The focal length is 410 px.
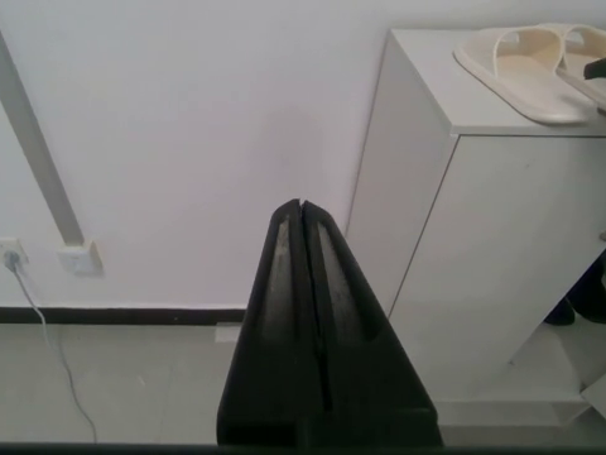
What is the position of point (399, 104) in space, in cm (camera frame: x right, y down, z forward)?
(12.9, -16.7, 57.1)

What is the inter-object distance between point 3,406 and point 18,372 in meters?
0.083

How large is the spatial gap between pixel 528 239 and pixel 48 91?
29.33 inches

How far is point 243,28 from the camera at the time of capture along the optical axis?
0.611 meters

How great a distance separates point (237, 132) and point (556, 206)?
0.490m

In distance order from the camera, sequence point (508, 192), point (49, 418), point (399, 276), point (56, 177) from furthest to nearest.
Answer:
point (49, 418) → point (56, 177) → point (399, 276) → point (508, 192)

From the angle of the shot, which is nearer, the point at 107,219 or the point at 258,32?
the point at 258,32

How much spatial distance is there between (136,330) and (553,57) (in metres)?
1.050

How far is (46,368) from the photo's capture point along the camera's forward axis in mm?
980

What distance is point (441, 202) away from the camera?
0.475 m

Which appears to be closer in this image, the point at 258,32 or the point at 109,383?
the point at 258,32

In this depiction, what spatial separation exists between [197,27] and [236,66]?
0.266 feet

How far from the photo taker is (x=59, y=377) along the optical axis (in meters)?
0.972

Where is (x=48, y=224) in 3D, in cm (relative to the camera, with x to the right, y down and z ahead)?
(-54.0, -0.7, 82.4)

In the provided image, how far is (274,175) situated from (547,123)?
472mm

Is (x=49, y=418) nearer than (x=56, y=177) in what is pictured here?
No

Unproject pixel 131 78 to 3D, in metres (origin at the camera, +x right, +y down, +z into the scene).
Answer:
(-0.276, -0.239, 0.640)

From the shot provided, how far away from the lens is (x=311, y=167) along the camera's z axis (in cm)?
79.1

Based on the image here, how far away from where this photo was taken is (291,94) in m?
0.689

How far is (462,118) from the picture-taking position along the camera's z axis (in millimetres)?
421

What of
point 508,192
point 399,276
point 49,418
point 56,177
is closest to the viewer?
point 508,192

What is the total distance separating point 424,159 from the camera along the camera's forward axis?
0.487 metres

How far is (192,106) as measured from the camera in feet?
2.242
